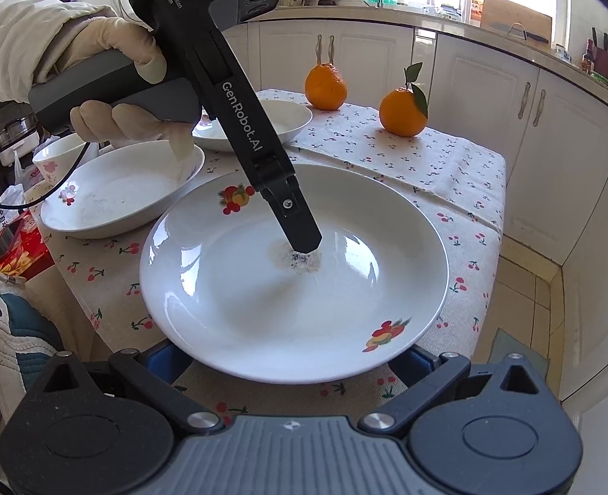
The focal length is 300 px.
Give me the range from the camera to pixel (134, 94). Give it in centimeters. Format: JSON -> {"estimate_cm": 14.3}
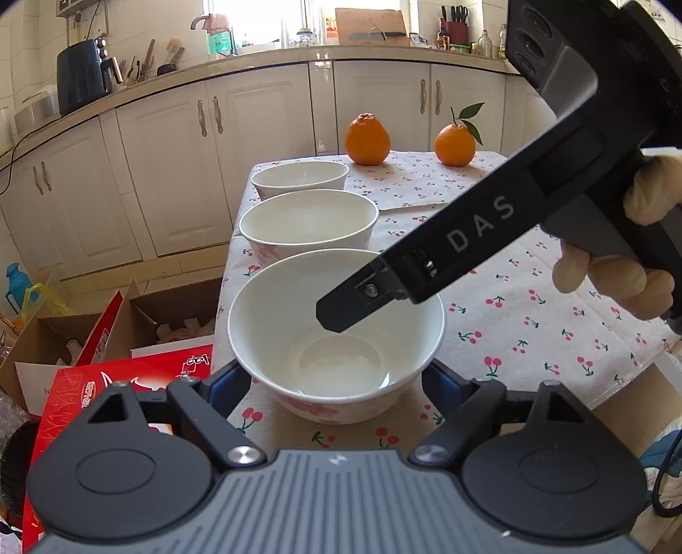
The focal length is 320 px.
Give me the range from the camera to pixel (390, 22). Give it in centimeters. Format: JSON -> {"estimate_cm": 117.8}
